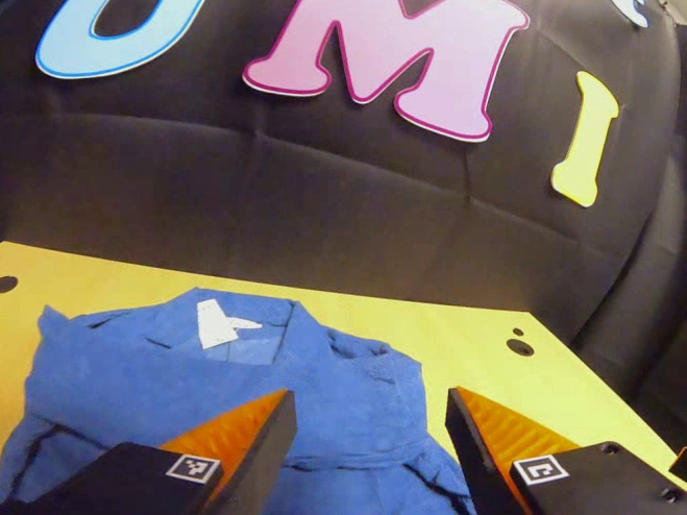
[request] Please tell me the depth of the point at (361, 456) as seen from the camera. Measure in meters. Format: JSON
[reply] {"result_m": 0.249}
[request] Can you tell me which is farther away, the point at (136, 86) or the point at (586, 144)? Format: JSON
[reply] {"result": "point at (586, 144)"}
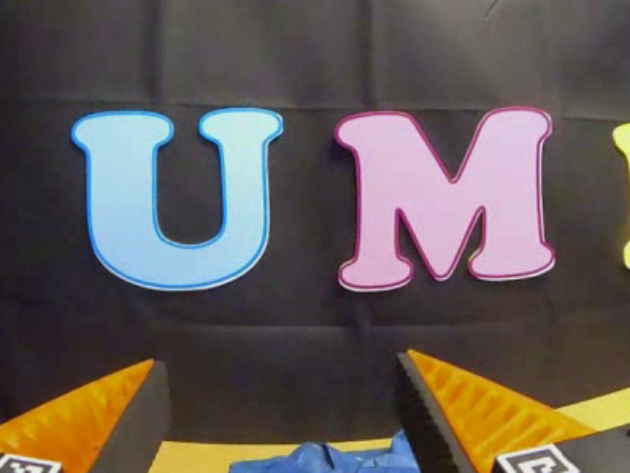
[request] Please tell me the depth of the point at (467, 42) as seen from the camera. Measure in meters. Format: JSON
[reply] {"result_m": 0.784}
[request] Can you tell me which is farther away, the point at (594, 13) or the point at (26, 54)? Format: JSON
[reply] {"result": "point at (594, 13)"}
